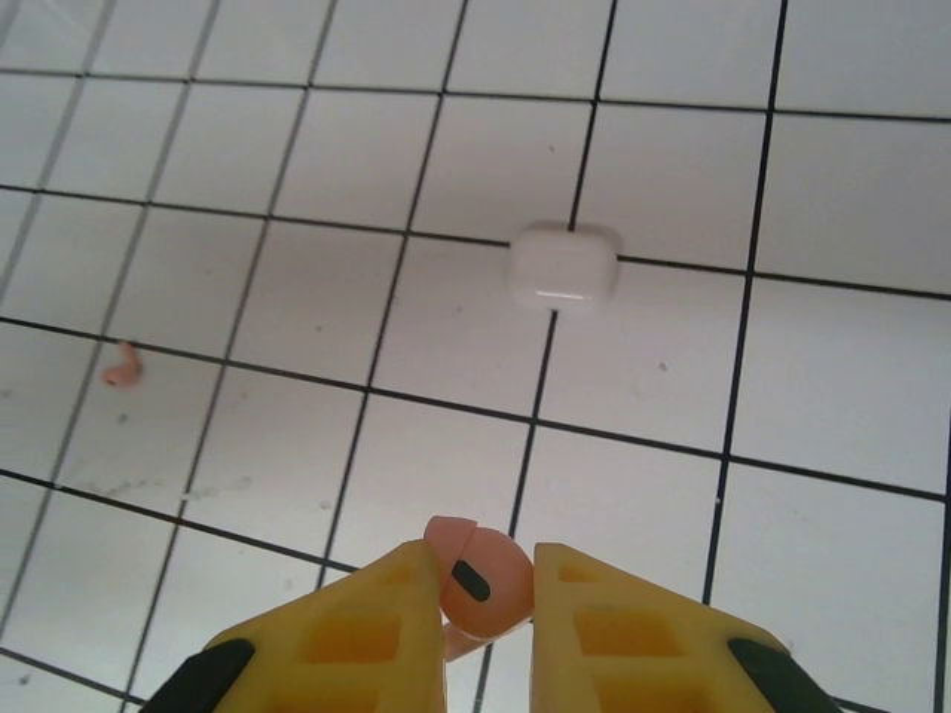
Operator: Looking at this frame, how far are the fingertips from the small salmon-pink plastic earbud near (486, 575)? I need it in metres. Roughly is fine.
Robot: About 0.01m straight-line.
